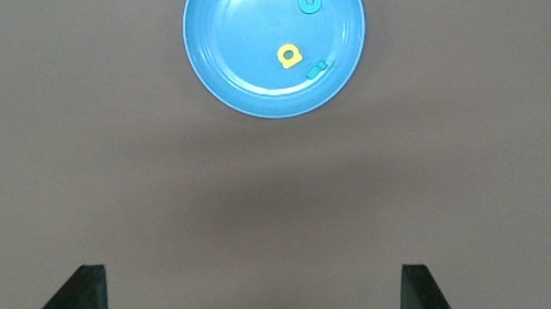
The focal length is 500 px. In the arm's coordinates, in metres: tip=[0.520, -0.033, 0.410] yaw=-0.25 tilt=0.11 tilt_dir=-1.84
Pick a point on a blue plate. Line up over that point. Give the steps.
Blue plate: at (273, 16)
Going straight down, the gripper lands at: (278, 71)
Offset right in the picture ≈ -0.005 m
Offset up in the picture ≈ 0.063 m
Picture right, in the arm's axes = (cos(yaw), sin(yaw)) = (cos(-0.25), sin(-0.25)) = (0.969, -0.247)
Picture up, in the arm's axes = (-sin(yaw), cos(yaw)) = (0.247, 0.969)
Move = offset right · picture right + offset up · picture up = -0.005 · (0.969, -0.247) + 0.063 · (0.247, 0.969) = (0.011, 0.062) m
New position = tip + move = (0.520, -0.033) + (0.011, 0.062) = (0.531, 0.029) m
Length of the move = √(0.011² + 0.062²) = 0.063 m
Lined up already (within 0.02 m)? 0.063 ≥ 0.02, so no
